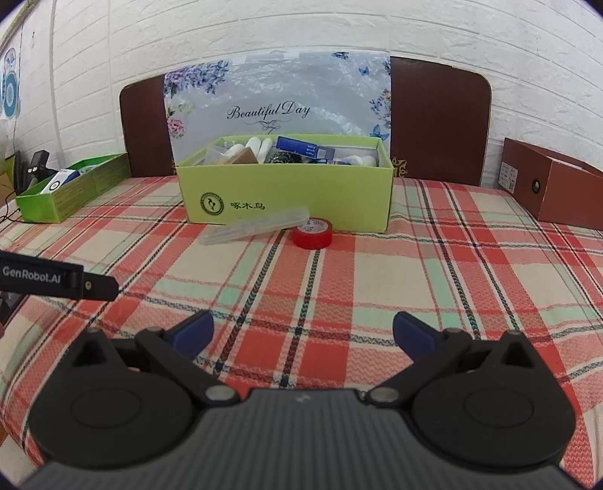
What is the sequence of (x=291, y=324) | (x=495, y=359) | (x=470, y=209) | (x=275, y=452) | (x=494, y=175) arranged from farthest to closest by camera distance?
(x=494, y=175) > (x=470, y=209) > (x=291, y=324) > (x=495, y=359) > (x=275, y=452)

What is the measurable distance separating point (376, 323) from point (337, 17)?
1.751 ft

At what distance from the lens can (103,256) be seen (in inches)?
12.56

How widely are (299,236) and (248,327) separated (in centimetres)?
13.1

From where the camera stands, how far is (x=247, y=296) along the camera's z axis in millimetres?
255

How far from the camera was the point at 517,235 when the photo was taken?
0.324 metres

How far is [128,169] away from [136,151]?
0.061m

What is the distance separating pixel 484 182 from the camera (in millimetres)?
507

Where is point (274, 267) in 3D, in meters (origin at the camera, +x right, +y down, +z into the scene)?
(-0.028, 0.025, 0.292)

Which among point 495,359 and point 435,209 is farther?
point 435,209

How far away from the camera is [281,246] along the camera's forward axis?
1.063 ft

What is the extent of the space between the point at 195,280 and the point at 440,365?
0.846 ft

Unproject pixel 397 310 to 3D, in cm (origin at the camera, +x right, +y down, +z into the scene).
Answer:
(8.5, 5.9, 23.4)

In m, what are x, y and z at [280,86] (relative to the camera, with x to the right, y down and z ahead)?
(-0.040, -0.303, 0.477)

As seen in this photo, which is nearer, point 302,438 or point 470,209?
point 302,438

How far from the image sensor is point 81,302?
0.785 ft

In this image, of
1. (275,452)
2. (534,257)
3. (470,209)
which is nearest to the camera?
(275,452)

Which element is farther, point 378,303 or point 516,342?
point 378,303

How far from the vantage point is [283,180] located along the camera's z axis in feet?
1.061

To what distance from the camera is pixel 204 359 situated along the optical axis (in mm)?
191

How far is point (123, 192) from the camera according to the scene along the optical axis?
1.745 ft

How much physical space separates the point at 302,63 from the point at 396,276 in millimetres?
422

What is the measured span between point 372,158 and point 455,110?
218mm
